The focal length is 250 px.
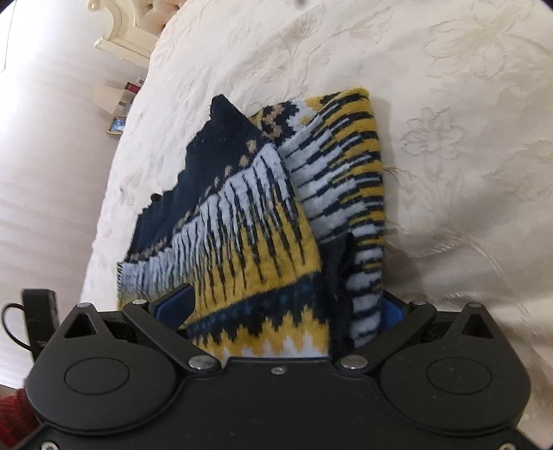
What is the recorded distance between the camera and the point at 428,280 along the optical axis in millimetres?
99

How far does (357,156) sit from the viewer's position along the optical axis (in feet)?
0.437

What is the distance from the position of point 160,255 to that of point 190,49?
2.027ft

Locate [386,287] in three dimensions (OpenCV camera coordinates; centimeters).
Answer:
(5.2, 2.9, 11.7)

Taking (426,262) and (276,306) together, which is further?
(276,306)

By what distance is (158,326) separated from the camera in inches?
2.84

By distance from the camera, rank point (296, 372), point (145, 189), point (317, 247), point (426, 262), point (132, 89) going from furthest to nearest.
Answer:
point (132, 89) > point (145, 189) > point (317, 247) > point (426, 262) > point (296, 372)

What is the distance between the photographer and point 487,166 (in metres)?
0.082

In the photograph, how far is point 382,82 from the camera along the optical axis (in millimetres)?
131

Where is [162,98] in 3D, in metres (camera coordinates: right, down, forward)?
(-0.325, -0.360, 0.601)

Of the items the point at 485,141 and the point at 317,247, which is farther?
the point at 317,247

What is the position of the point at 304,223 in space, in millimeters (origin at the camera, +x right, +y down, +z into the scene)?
(14, -3, 144)

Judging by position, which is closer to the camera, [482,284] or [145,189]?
[482,284]

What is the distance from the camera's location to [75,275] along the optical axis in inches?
46.83

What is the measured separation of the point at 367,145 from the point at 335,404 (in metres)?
0.124

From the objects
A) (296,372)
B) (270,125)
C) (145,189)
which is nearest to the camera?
(296,372)

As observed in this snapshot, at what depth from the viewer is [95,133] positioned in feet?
4.560

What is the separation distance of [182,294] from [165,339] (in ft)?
0.172

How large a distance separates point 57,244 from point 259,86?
162.3 cm

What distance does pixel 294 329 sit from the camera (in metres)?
0.130

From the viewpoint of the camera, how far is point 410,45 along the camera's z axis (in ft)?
0.380

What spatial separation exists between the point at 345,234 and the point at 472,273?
0.066 meters

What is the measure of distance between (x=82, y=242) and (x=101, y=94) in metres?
1.019
